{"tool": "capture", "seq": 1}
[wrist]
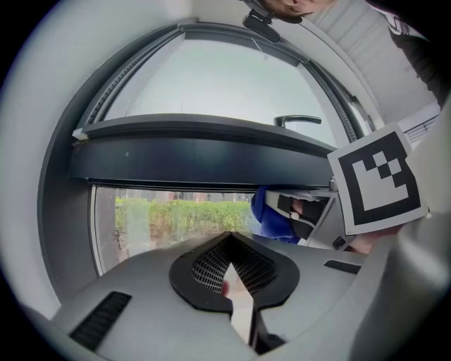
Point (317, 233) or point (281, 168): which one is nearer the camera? point (317, 233)
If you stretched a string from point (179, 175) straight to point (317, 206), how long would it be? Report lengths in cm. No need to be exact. 16 centimetres
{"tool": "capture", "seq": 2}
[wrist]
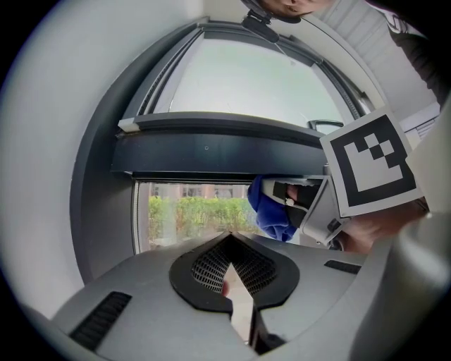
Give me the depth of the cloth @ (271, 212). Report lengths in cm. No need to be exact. 16 centimetres
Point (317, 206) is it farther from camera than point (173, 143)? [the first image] no
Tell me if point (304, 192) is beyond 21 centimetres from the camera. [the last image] no
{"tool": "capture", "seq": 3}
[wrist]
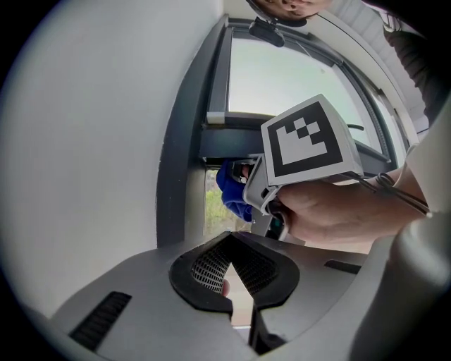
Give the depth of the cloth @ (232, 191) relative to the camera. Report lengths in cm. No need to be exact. 21 centimetres
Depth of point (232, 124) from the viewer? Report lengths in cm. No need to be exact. 20 centimetres
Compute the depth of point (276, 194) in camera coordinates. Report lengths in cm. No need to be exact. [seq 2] 15 centimetres
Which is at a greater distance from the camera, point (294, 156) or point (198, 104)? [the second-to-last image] point (198, 104)
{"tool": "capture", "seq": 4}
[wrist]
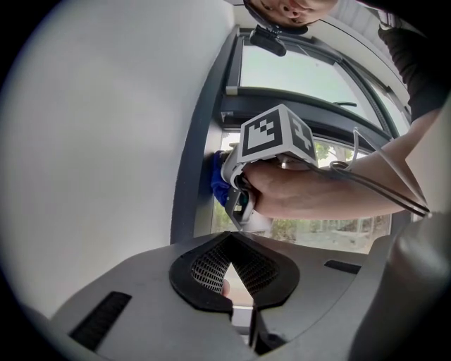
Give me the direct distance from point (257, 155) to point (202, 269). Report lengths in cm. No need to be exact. 11 centimetres
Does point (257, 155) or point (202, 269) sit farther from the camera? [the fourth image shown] point (257, 155)
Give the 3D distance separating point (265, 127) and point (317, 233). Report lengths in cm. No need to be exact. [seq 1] 15 centimetres
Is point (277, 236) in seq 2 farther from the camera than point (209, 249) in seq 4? yes
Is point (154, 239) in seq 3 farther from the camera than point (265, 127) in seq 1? no
